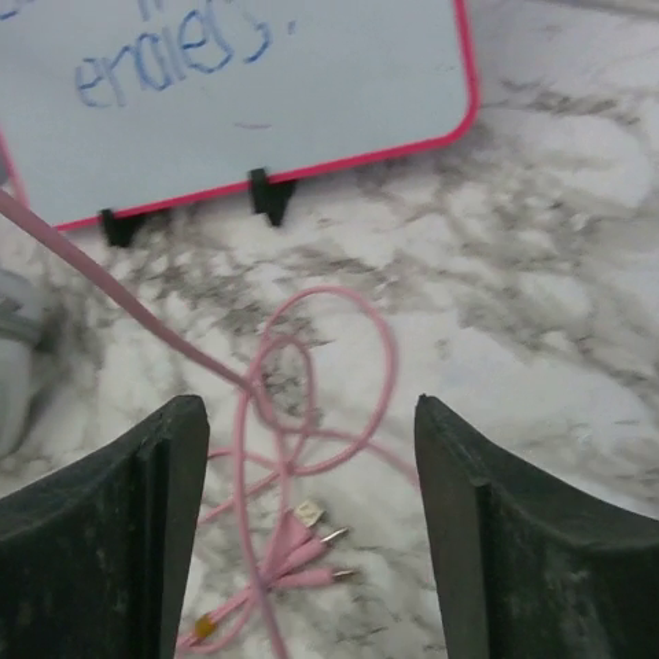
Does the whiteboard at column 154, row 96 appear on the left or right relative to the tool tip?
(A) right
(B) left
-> (B) left
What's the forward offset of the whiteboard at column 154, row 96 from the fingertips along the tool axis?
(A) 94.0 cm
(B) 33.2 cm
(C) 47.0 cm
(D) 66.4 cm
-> (B) 33.2 cm
